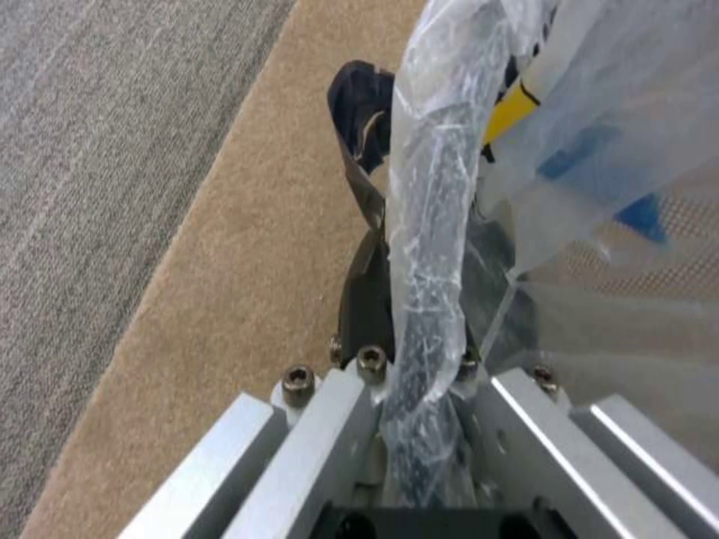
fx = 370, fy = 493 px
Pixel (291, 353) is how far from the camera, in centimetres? Roughly 34.2 centimetres from the viewpoint.
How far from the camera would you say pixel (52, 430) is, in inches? Pixel (52, 430) sits about 13.2 inches away.
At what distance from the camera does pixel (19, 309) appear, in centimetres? Somewhere near 36.7 centimetres.
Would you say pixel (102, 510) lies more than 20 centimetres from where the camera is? Yes.
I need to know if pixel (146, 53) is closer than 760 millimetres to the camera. Yes.
